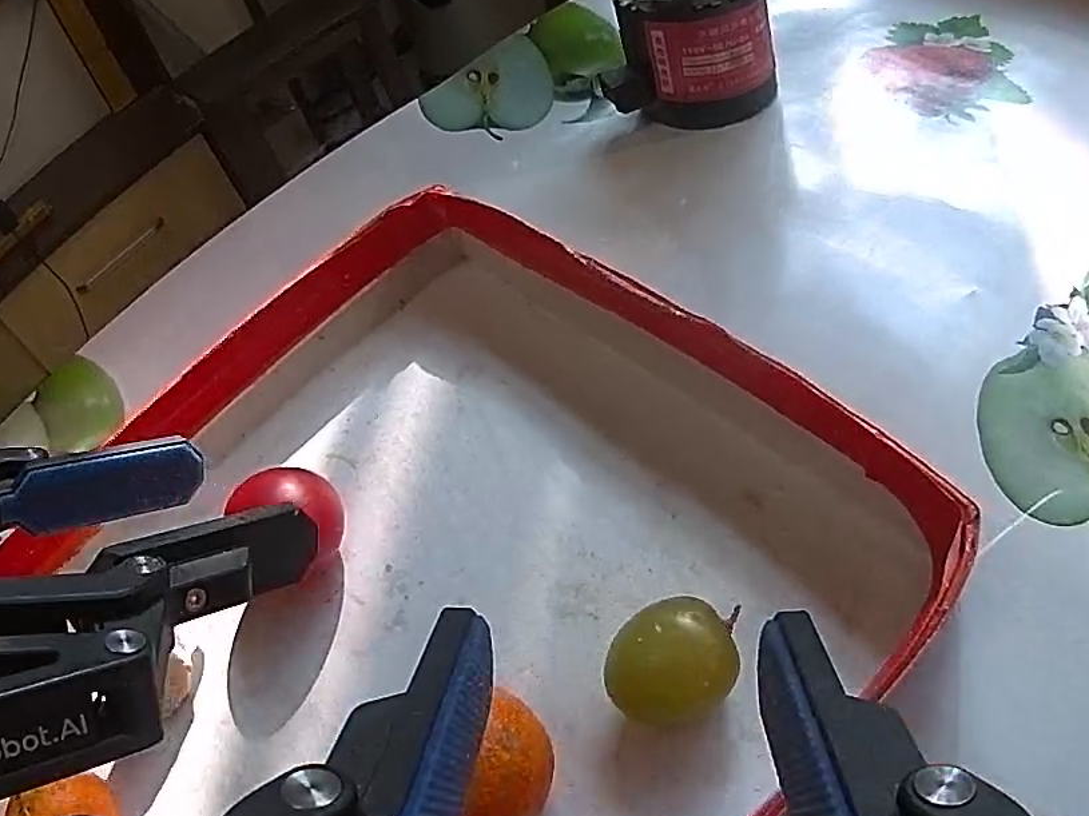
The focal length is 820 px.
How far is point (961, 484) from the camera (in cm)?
19.2
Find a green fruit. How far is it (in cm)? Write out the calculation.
Pixel: (675, 655)
Endpoints: (672, 597), (672, 723)
Span in the image = 723 - 597 = 126 px
Physical span ≈ 2.6 cm
Depth = focal length × physical span / span in the image = 820 × 2.6 / 126 = 16.9 cm
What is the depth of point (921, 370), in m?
0.215
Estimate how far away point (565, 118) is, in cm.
32.6
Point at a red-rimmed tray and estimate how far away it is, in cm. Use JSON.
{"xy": [548, 449], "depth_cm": 22.2}
